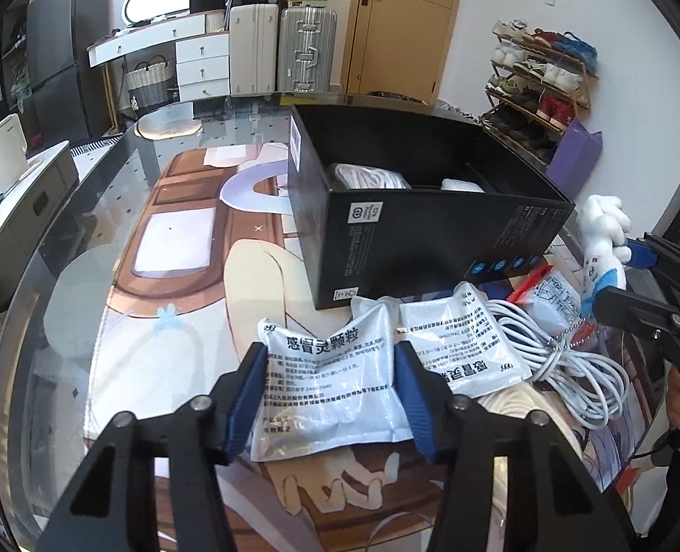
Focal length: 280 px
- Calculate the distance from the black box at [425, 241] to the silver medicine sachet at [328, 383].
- 3.1 inches
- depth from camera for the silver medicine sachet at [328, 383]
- 4.5 inches
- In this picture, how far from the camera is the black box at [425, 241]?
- 5.1 inches
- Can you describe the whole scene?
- An open black box sits on a glass-edged table with a cartoon-patterned cover, with silvery packets and coiled white cables lying around it. Dark gripper jaws are at the front, on either side of one packet. Behind the table are suitcases, a white desk with drawers, a wooden door and a rack of shoes.
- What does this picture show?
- A gripper is reaching for a silvery-white packet on a table, next to an open black box and some coiled cables.
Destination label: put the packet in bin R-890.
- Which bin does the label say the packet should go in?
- Bin R-890
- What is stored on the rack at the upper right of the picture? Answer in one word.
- Shoes
